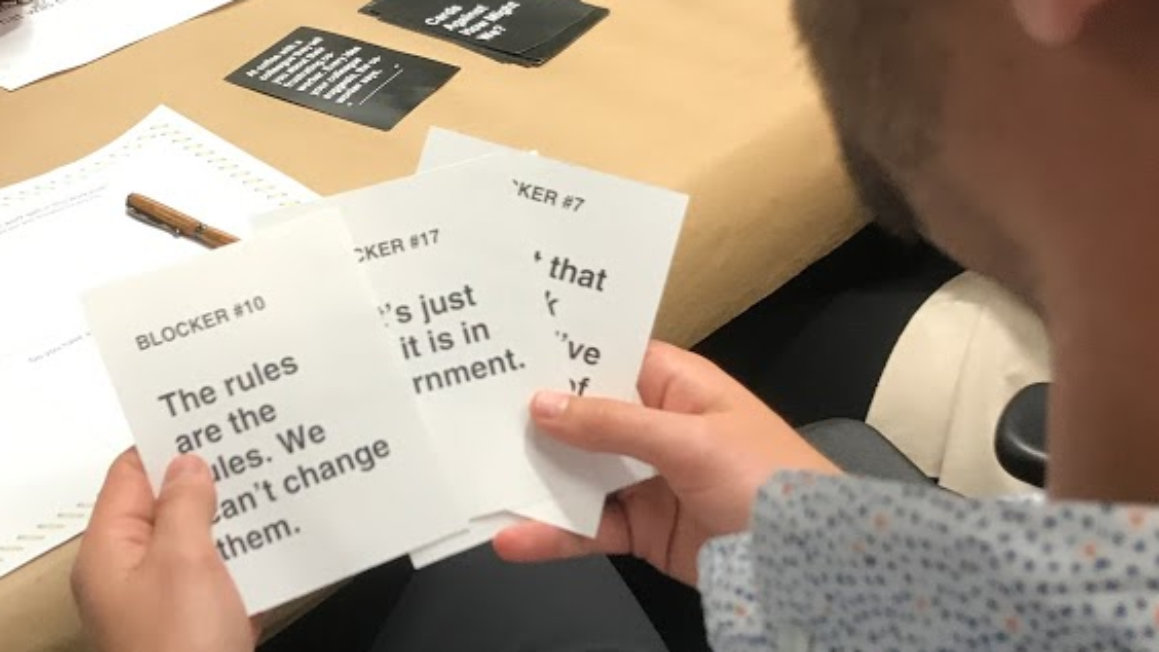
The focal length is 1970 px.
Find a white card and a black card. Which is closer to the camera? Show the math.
White card: at (580, 288), depth ≈ 86.5 cm
Black card: at (485, 13), depth ≈ 117.0 cm
Depths: 86.5 < 117.0
Answer: white card
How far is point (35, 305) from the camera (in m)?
0.941
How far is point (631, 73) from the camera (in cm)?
111.2
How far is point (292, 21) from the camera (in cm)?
116.7
